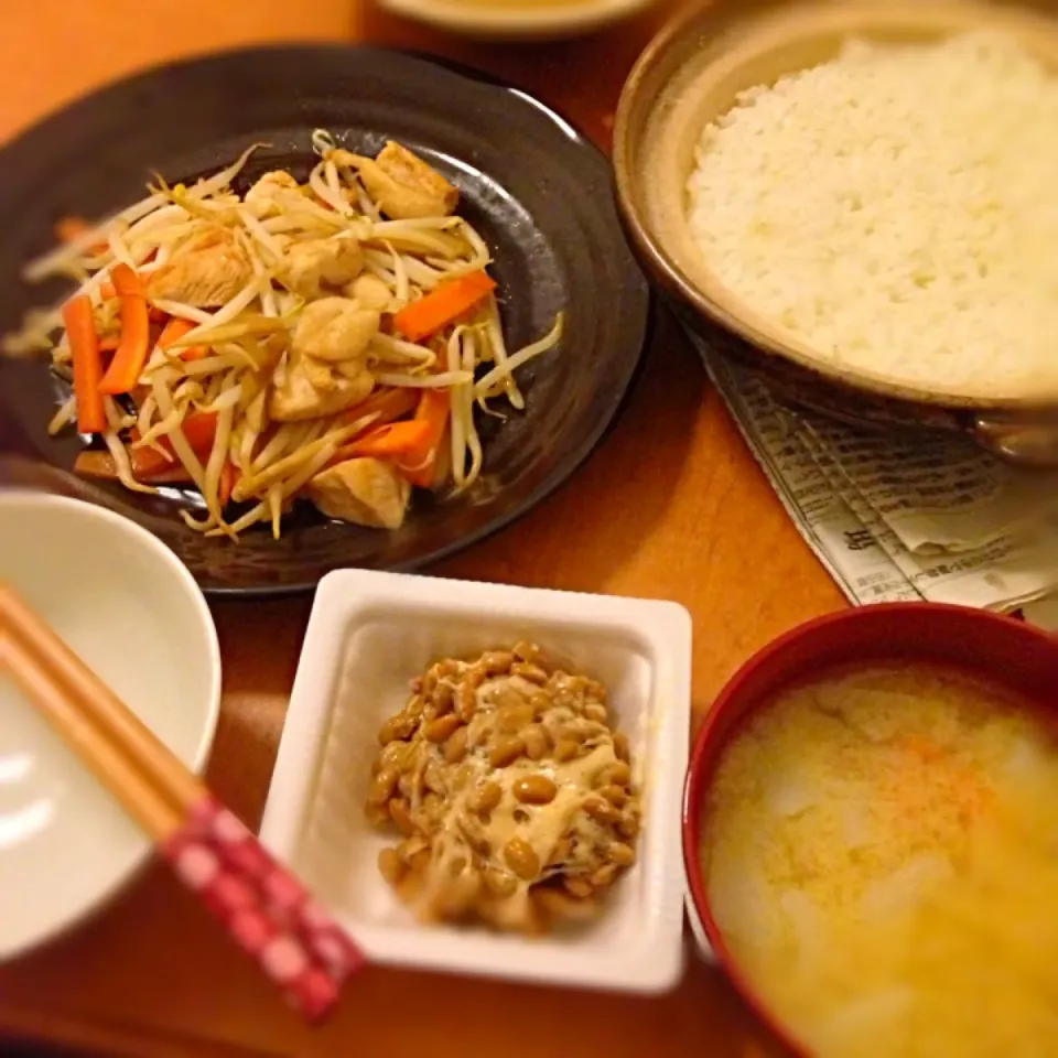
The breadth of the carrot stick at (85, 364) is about 0.9 centimetres.
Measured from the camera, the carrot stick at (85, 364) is 59.6 centimetres away.
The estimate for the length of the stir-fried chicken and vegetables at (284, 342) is 17.9 centimetres.
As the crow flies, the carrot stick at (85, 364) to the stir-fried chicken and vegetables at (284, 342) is 6.8 centimetres.
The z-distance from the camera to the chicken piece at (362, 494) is 55.0 centimetres.
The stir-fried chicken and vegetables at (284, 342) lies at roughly 58.5 centimetres from the camera.
